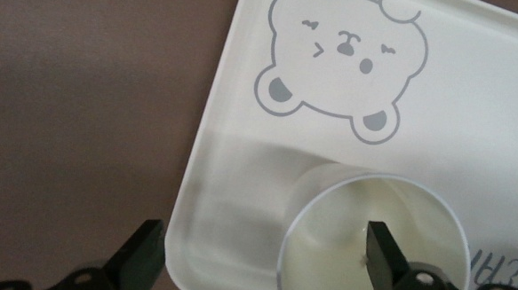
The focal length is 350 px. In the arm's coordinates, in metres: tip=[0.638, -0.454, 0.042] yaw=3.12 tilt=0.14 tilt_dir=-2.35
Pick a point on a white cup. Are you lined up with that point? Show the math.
White cup: pixel (324, 283)
Spot straight below the gripper: (263, 212)
Gap right in the image ≈ 0.032 m
Gap up in the image ≈ -0.032 m
Image right, in the arm's axes = (cos(yaw), sin(yaw)) = (cos(3.12), sin(3.12)) = (-1.000, 0.022)
Image up, in the arm's axes = (-sin(yaw), cos(yaw)) = (-0.022, -1.000)
Move = gap right × image right + gap up × image up = 0.032 × (-1.000, 0.022) + (-0.032) × (-0.022, -1.000) = (-0.031, 0.033) m
Target = tip + move = (0.638, -0.454) + (-0.031, 0.033) = (0.607, -0.421) m
Length of the move = √((-0.031)² + 0.033²) = 0.045 m
Lined up (within 0.02 m)? 0.045 ≥ 0.02, so no
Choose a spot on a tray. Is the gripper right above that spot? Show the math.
Tray: pixel (356, 62)
Spot straight below the gripper: (263, 212)
Gap right in the image ≈ 0.060 m
Gap up in the image ≈ 0.091 m
Image right, in the arm's axes = (cos(yaw), sin(yaw)) = (cos(3.12), sin(3.12)) = (-1.000, 0.022)
Image up, in the arm's axes = (-sin(yaw), cos(yaw)) = (-0.022, -1.000)
Move = gap right × image right + gap up × image up = 0.060 × (-1.000, 0.022) + 0.091 × (-0.022, -1.000) = (-0.062, -0.090) m
Target = tip + move = (0.638, -0.454) + (-0.062, -0.090) = (0.576, -0.544) m
Length of the move = √((-0.062)² + (-0.090)²) = 0.109 m
Lined up (within 0.02 m)? 0.109 ≥ 0.02, so no
